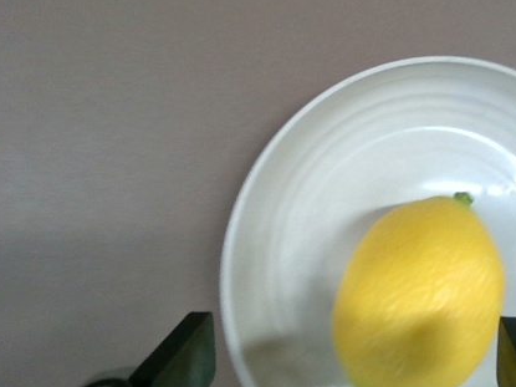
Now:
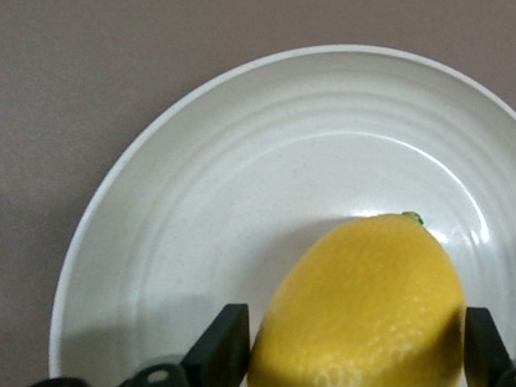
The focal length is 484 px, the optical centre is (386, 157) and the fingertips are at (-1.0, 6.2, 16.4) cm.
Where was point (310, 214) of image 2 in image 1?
[388, 203]
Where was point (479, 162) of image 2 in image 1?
out of view
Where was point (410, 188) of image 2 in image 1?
[464, 163]
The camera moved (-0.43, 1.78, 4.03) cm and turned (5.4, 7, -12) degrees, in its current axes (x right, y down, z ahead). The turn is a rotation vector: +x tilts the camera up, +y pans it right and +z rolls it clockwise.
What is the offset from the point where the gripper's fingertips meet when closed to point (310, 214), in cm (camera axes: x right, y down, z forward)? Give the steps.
Match in image 1: (388, 203)
Lens distortion: small
With the camera's turn undone = (388, 203) rotated by (-5.4, -7, 12) degrees = (314, 243)
Parallax in y = 243 − 214 = 29 px
Pixels from centre = 243 − 157 = 86 px
Depth = (focal length × move down − pixels from centre × move ahead) ÷ parallax = (484 × 1.78 − 86 × 4.03) ÷ 29 = (861.52 − 346.58) ÷ 29 = 514.94 ÷ 29 = 17.8 cm
Right of the camera = (x − centre x) × depth ÷ focal length = (310 − 386) × 17.8 ÷ 484 = -2.8 cm
Down from the camera = (y − centre y) × depth ÷ focal length = (214 − 157) × 17.8 ÷ 484 = 2.1 cm
From the fingertips = (right, down, depth) − fingertips = (-2.8, 2.1, 17.8) − (-1.0, 6.2, 16.4) = (-1.8, -4.1, 1.4) cm
Would closing now pinch that exact spot? no
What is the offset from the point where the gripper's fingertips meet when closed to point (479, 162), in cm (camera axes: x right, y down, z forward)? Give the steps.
Match in image 1: out of view, so can't triangulate
Estimated depth ≈ 20.8 cm
Right of the camera = (x − centre x) × depth ÷ focal length = (479 − 386) × 20.8 ÷ 484 = 4.0 cm
Down from the camera = (y − centre y) × depth ÷ focal length = (162 − 157) × 20.8 ÷ 484 = 0.2 cm
From the fingertips = (right, down, depth) − fingertips = (4.0, 0.2, 20.8) − (-1.0, 6.2, 16.4) = (5.0, -6.0, 4.4) cm
Would closing now pinch that exact spot? no
